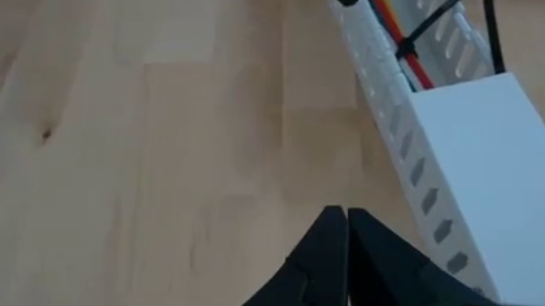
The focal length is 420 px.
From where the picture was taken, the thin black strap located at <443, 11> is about 214 millimetres away.
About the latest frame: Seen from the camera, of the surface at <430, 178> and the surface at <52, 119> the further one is the surface at <52, 119>.
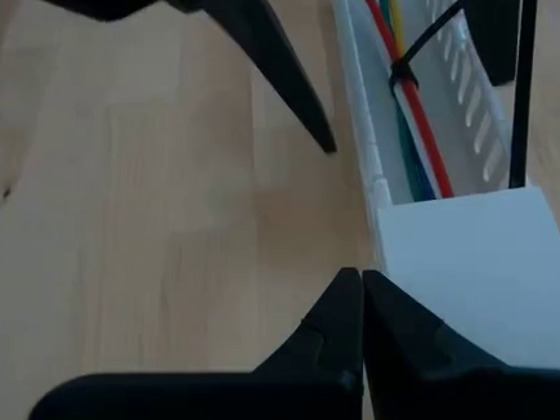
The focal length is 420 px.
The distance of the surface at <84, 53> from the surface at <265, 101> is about 135 millimetres.
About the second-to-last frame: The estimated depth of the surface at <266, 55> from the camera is 264 millimetres.
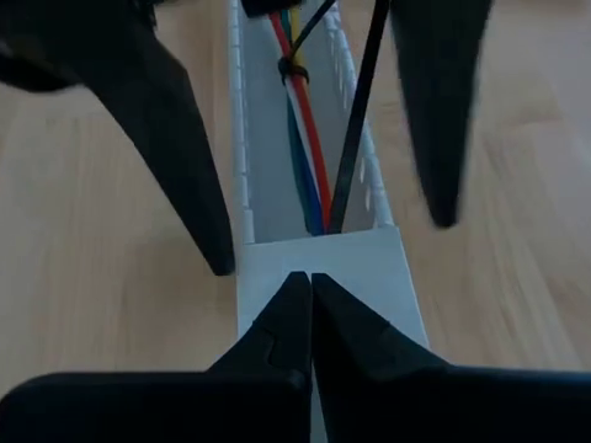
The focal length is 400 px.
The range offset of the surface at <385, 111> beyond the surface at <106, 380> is 181 millimetres.
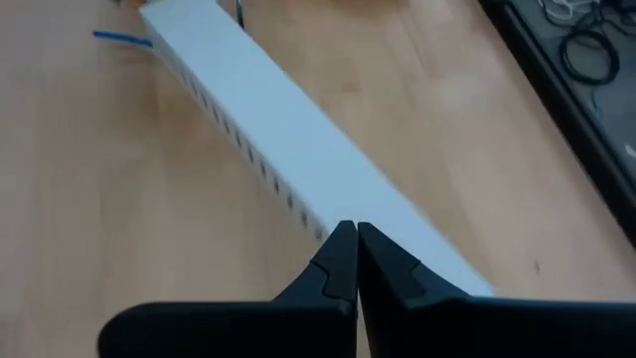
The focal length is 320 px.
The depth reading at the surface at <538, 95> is 322 millimetres.
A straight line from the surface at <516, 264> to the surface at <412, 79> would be 184 millimetres long.
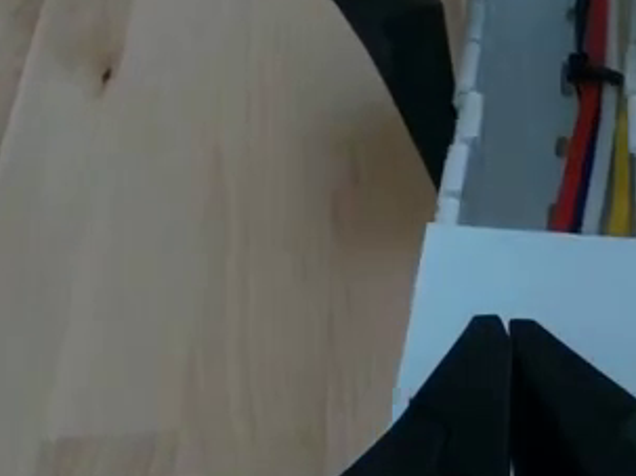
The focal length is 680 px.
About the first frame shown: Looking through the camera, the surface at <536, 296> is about 139 millimetres away.
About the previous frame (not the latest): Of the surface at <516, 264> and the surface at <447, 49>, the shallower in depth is the surface at <516, 264>.
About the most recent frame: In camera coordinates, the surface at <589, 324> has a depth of 111 millimetres.
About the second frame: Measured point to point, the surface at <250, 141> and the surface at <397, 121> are 74 millimetres apart.
